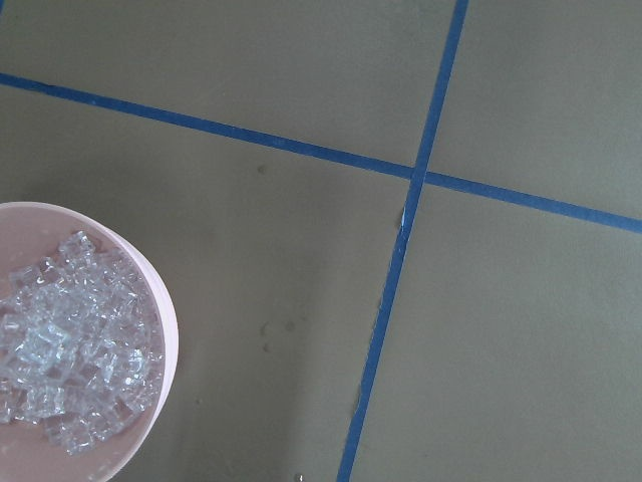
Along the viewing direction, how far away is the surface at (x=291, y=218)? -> 393 mm.
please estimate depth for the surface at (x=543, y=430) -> 374 mm.
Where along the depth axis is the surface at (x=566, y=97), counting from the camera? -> 381 mm.
